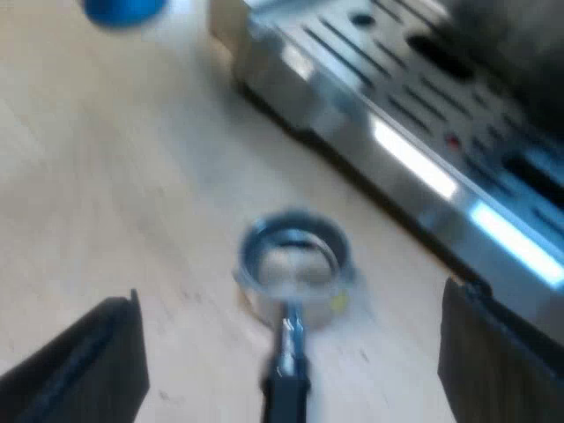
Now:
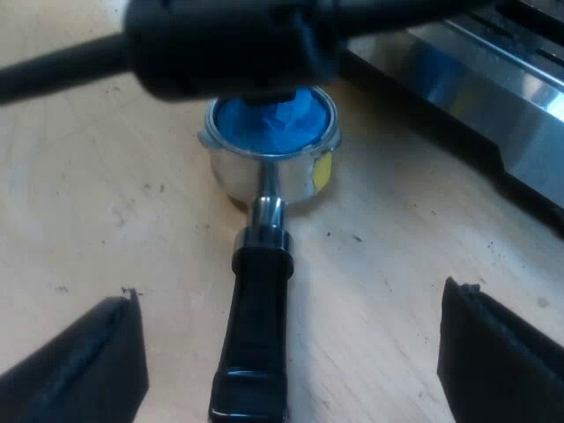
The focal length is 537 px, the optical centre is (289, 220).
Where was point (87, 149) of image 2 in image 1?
[132, 252]
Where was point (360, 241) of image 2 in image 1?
[367, 359]
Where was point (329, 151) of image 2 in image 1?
[345, 285]
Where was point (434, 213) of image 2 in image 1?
[431, 333]
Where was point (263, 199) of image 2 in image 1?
[287, 327]
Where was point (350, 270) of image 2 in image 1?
[356, 386]
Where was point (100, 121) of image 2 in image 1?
[143, 223]
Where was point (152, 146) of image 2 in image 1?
[189, 252]
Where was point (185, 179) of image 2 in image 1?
[217, 287]
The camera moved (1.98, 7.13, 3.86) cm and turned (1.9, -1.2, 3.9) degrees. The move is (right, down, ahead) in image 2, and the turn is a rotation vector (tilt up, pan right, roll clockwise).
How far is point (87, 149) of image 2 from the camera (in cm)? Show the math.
Same point in image 1: (132, 252)
Lens distortion: small
Corrected for the turn = (132, 252) rotated by (-1.9, 1.2, -3.9) degrees = (147, 280)
Parallax in y = 280 - 149 = 131 px
Pixels from centre = 280 - 220 = 60 px
Depth = (focal length * move down - pixels from centre * move ahead) / parallax = (537 * 7.13 - 60 * 3.86) / 131 = (3828.81 - 231.6) / 131 = 3597.21 / 131 = 27.5 cm
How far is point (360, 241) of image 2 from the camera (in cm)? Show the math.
Same point in image 1: (367, 359)
Lens distortion: small
Corrected for the turn = (367, 359) rotated by (-1.9, 1.2, -3.9) degrees = (389, 373)
Parallax in y = 373 - 241 = 132 px
Pixels from centre = 373 - 220 = 153 px
Depth = (focal length * move down - pixels from centre * move ahead) / parallax = (537 * 7.13 - 153 * 3.86) / 132 = (3828.81 - 590.58) / 132 = 3238.23 / 132 = 24.5 cm
